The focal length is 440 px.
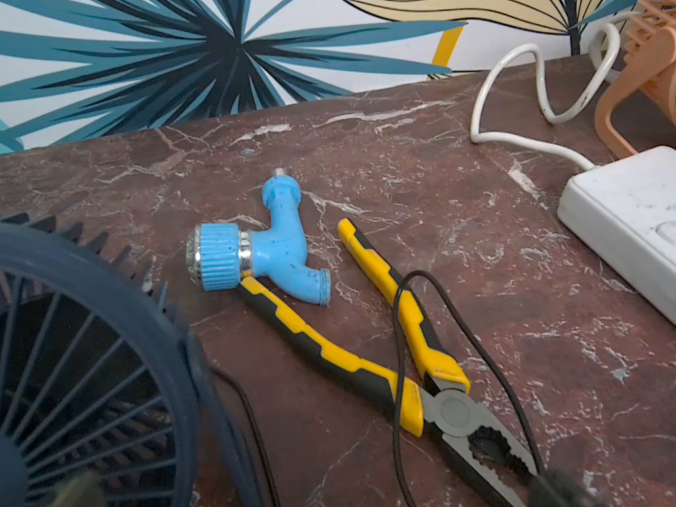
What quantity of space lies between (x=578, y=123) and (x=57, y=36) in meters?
0.452

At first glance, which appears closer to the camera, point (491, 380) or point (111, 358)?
point (111, 358)

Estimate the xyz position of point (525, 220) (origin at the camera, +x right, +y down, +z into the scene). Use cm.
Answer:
(12.3, -2.1, 30.1)

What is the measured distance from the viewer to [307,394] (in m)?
0.228

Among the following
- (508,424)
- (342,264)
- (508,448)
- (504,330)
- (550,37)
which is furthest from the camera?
(550,37)

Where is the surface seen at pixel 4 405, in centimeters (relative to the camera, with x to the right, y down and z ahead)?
(-9.3, 3.9, 12.0)

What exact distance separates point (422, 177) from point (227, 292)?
16.6 cm

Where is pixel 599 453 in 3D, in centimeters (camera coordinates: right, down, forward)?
(11.4, 8.2, 20.5)

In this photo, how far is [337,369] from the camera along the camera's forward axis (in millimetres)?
220

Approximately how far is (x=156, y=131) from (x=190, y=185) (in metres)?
0.098

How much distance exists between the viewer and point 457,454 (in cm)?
19.2

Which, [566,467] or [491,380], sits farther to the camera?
[491,380]

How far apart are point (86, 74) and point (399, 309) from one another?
360mm

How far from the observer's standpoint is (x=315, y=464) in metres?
0.206

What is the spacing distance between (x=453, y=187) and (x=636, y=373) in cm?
15.5

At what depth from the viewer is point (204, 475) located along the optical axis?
0.671 feet

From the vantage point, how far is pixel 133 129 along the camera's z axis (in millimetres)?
438

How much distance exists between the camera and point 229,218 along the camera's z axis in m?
0.320

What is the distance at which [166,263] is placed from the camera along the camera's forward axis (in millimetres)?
294

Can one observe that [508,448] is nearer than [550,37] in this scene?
Yes

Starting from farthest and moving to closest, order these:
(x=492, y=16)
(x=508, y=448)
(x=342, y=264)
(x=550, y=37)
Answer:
1. (x=550, y=37)
2. (x=492, y=16)
3. (x=342, y=264)
4. (x=508, y=448)

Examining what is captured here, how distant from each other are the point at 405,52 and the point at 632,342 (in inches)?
12.76

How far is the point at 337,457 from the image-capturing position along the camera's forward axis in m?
0.208
